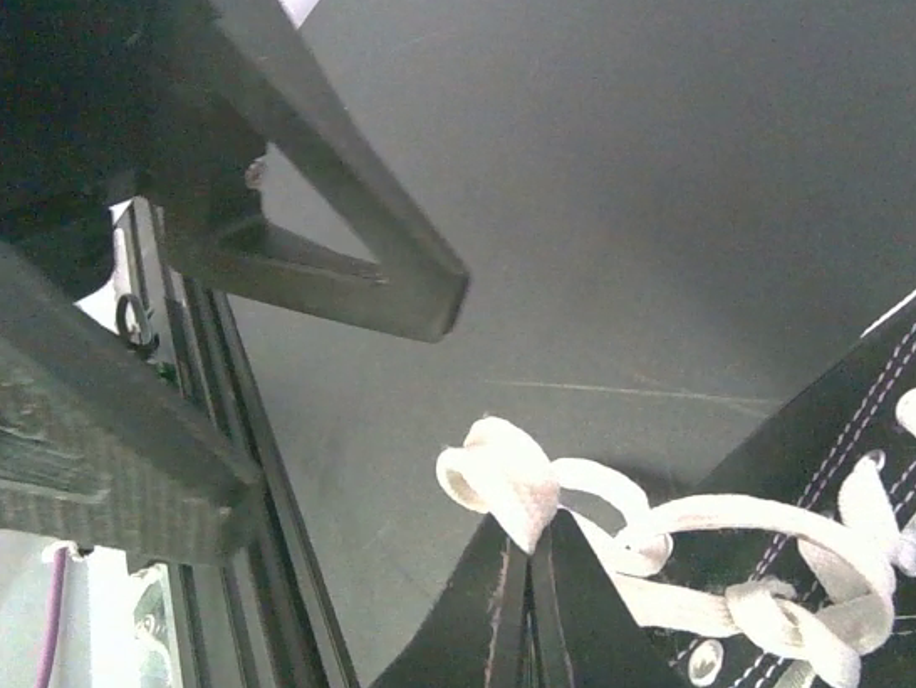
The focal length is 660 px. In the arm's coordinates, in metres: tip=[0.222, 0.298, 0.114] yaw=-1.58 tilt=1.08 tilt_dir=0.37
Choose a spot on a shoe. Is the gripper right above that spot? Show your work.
Shoe: at (869, 534)
Going straight down, the gripper lands at: (704, 588)
Gap right in the image ≈ 0.037 m
Gap up in the image ≈ 0.006 m
Image right, in the arm's axes = (cos(yaw), sin(yaw)) = (cos(-1.58), sin(-1.58)) = (-0.009, -1.000)
Image up, in the arm's axes = (-sin(yaw), cos(yaw)) = (1.000, -0.009)
Move = gap right × image right + gap up × image up = 0.037 × (-0.009, -1.000) + 0.006 × (1.000, -0.009) = (0.006, -0.037) m
Goal = tip + move = (0.222, 0.298) + (0.006, -0.037) = (0.228, 0.261) m
Distance to move = √(0.006² + (-0.037)²) = 0.037 m
Lined up (within 0.02 m)? 0.037 ≥ 0.02, so no
